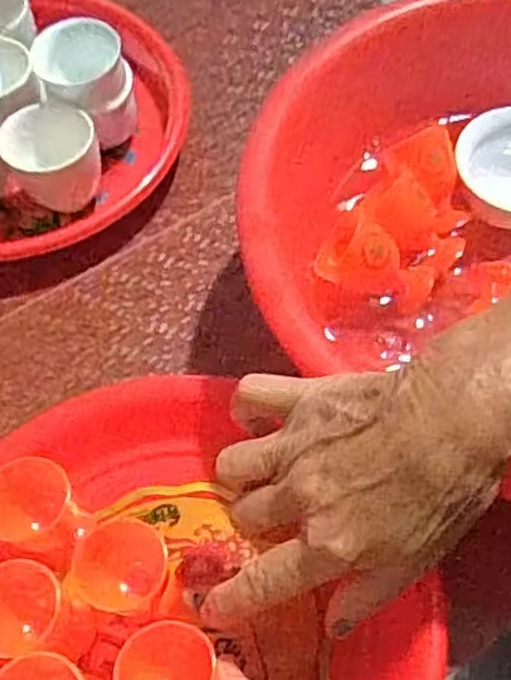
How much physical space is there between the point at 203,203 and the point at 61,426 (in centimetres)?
18.7

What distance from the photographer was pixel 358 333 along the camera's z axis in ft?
1.326

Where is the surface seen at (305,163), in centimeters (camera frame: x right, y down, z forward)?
(2.9, -9.4, 42.3)

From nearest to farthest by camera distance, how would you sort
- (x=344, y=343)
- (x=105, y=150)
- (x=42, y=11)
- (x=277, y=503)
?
(x=277, y=503)
(x=344, y=343)
(x=105, y=150)
(x=42, y=11)

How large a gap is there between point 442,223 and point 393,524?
0.234 m

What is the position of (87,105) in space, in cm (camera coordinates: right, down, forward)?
(-10.1, -14.1, 49.8)

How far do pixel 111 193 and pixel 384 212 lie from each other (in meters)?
0.192

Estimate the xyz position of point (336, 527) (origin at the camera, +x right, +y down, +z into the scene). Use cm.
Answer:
(3.0, 6.9, 26.7)

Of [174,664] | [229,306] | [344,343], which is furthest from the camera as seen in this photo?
[229,306]

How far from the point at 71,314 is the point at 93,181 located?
0.321 feet

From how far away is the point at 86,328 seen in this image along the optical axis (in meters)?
0.471

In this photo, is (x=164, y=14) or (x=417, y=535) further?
(x=164, y=14)

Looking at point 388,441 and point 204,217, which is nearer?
point 388,441

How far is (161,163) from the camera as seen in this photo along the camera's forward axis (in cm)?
49.6

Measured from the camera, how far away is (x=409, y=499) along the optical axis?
0.256 metres

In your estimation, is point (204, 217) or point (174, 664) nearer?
point (174, 664)

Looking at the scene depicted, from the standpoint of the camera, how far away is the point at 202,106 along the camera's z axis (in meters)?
0.555

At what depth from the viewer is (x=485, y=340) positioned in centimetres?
26.3

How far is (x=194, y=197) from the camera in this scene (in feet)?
1.707

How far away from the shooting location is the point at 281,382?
1.006 feet

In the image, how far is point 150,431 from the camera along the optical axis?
41.7 centimetres

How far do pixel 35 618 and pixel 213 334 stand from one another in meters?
0.198

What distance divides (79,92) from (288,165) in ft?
0.501
